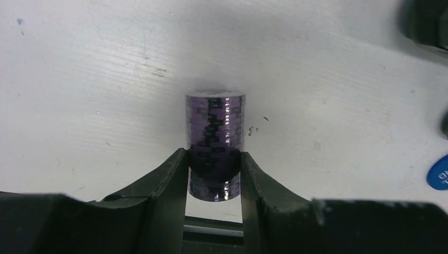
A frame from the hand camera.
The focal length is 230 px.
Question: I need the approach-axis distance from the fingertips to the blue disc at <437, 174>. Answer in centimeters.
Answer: 2.9 cm

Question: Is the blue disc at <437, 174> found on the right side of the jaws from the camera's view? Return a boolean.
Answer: True

